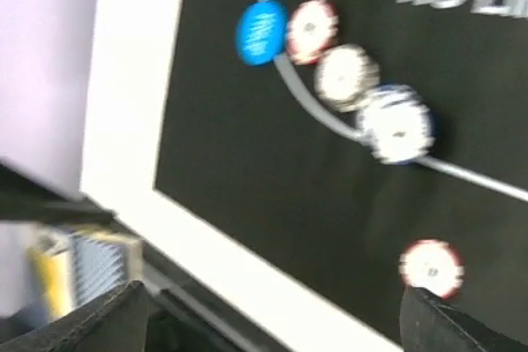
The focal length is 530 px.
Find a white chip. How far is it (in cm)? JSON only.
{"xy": [431, 266], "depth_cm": 34.6}
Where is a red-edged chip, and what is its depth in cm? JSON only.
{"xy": [311, 30], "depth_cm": 39.2}
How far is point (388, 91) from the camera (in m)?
0.34
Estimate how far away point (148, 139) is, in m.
0.58
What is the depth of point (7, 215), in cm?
25.4
